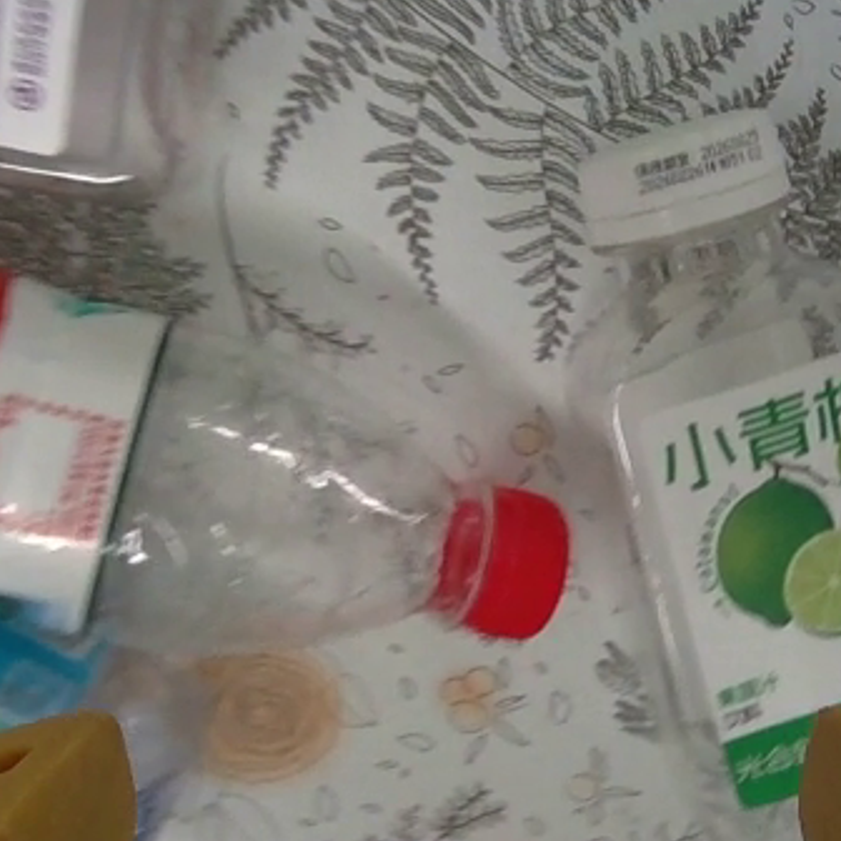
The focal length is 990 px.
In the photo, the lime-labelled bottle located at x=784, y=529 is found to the right of the gripper.
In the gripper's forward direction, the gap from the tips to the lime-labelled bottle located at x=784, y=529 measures 9.7 centimeters.
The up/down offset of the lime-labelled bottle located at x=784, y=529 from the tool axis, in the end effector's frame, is 3.8 centimeters down.
